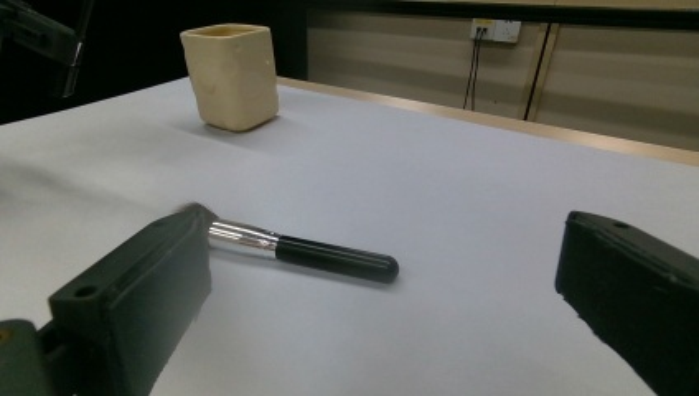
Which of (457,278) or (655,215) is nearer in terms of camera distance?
(457,278)

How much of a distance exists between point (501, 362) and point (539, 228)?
0.410 ft

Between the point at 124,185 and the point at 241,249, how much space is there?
6.73 inches

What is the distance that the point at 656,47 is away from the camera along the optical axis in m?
1.12

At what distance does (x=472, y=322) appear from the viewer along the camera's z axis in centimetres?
19.9

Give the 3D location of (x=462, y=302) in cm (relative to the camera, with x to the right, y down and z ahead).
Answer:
(6.7, 6.2, 21.1)

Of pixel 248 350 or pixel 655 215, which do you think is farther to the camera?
pixel 655 215

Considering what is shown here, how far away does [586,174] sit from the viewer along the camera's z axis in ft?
1.09

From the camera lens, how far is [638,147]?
0.42m

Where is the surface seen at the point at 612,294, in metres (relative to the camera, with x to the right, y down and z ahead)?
(0.055, 0.020, 0.074)

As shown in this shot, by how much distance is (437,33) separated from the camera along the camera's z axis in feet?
4.67

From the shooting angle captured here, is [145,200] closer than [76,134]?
Yes

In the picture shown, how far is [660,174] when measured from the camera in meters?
0.33

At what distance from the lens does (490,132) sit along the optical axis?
16.46 inches

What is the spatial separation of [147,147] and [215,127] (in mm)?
81

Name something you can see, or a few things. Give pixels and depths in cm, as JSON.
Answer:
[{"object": "cream square cup", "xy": [229, 75], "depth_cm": 39.0}, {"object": "black-handled makeup brush", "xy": [305, 249], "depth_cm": 23.3}]

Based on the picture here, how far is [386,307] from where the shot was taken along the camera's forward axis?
0.21 m

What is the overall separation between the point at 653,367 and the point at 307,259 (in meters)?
0.19
